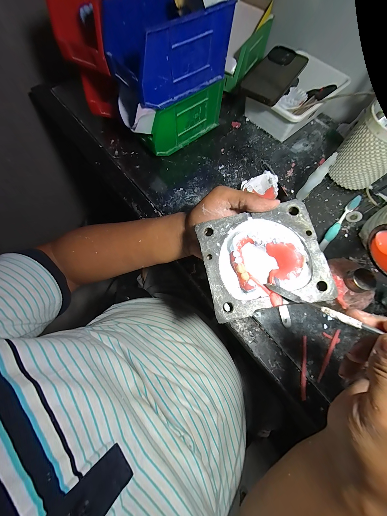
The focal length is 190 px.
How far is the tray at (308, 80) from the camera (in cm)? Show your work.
Edges: (259, 128), (327, 64)
Actual size ~ 19.8 cm
Apparent size = sqrt((327 - 259)**2 + (128 - 64)**2) = 93 px
Distance from the camera = focal length * actual size / apparent size = 190 * 19.8 / 93 = 40.5 cm
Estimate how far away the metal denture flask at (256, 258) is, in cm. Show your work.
Edges: (207, 280), (323, 252)
Actual size ~ 13.2 cm
Apparent size = sqrt((323 - 207)**2 + (280 - 252)**2) = 119 px
Distance from the camera = focal length * actual size / apparent size = 190 * 13.2 / 119 = 21.1 cm
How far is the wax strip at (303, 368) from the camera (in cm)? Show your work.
Edges: (304, 335), (303, 401)
Actual size ~ 9.1 cm
Apparent size = sqrt((304 - 303)**2 + (401 - 335)**2) = 66 px
Distance from the camera = focal length * actual size / apparent size = 190 * 9.1 / 66 = 26.2 cm
